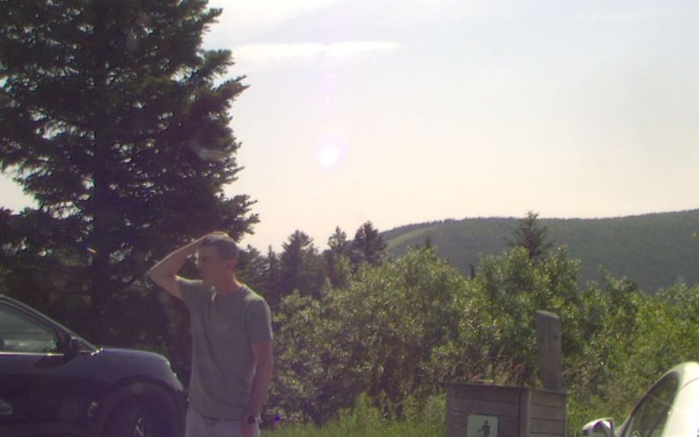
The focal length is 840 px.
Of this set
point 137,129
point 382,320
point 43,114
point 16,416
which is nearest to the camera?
point 16,416

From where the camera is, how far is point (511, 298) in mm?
20768

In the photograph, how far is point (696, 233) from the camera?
1630 centimetres

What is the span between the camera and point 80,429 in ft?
19.4

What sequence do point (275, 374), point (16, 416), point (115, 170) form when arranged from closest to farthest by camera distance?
point (275, 374), point (16, 416), point (115, 170)

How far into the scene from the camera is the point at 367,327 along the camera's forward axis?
22355 mm

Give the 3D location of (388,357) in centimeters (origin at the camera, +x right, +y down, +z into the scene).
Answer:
(105, 363, 2270)

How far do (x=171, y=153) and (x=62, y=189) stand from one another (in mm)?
3468

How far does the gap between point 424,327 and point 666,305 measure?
6.39m

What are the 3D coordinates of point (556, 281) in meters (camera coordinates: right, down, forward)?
(5.20, 1.56, 21.57)

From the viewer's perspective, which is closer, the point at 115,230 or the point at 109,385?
the point at 109,385

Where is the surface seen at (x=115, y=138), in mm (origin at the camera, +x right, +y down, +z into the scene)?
(-4102, -1336, 14624)

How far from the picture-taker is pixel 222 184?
15.6 meters

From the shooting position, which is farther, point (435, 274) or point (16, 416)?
point (435, 274)

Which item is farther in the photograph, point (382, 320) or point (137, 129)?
point (382, 320)

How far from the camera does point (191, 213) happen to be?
15104 mm

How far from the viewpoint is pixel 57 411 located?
5836 millimetres

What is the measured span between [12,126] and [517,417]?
11.5 m

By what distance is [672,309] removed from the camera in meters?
17.0

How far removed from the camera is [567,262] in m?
21.7

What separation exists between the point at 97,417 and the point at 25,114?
1135cm

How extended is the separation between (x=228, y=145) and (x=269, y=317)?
1289 cm

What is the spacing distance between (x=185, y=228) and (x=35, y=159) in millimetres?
3305
